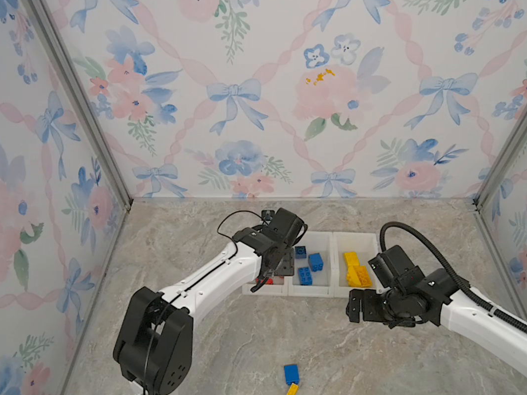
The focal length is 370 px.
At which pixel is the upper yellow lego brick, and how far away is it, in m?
(352, 260), 1.060 m
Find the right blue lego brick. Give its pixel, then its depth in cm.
(316, 260), 105.2 cm
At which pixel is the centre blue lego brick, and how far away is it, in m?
(292, 374), 0.870 m
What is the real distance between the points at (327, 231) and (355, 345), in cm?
37.5
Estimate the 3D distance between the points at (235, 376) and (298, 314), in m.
0.22
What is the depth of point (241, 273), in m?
0.59
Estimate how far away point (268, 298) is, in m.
1.00
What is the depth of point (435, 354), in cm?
90.6
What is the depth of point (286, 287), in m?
0.97
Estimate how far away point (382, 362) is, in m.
0.89
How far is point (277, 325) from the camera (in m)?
0.96
